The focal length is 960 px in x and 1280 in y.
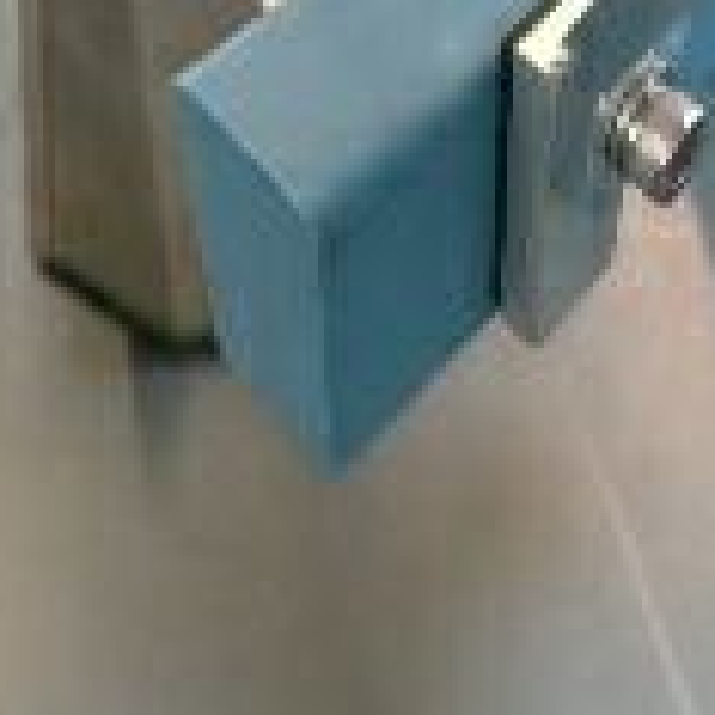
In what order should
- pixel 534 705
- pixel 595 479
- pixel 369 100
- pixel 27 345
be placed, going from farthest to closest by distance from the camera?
pixel 27 345, pixel 595 479, pixel 534 705, pixel 369 100

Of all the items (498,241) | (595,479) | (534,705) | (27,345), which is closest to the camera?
(498,241)

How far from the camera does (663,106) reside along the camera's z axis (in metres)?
0.120

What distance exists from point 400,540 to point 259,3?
15.9cm

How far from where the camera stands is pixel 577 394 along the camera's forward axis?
0.834 feet

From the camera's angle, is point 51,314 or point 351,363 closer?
point 351,363

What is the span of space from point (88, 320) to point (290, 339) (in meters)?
0.152

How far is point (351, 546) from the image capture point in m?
0.232

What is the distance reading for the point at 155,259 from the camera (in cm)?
26.5

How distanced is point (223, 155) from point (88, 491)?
0.135 meters

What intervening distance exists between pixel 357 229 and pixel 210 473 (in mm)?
136

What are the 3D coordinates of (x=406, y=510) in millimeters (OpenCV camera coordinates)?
(12, 29, 237)

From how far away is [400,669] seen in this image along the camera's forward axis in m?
0.216

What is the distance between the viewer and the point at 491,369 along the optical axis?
258 mm

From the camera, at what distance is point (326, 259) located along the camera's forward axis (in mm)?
115

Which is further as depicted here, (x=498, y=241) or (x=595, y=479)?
(x=595, y=479)

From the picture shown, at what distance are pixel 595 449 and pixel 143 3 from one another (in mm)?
188

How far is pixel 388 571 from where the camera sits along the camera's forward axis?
22.9cm

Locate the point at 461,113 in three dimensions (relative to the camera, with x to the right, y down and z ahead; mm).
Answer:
(13, -23, 121)

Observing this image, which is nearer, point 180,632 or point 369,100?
point 369,100

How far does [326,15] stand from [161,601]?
13.1 cm

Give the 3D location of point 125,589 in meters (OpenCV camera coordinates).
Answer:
(-0.054, 0.041, 0.227)

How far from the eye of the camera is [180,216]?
0.908 ft
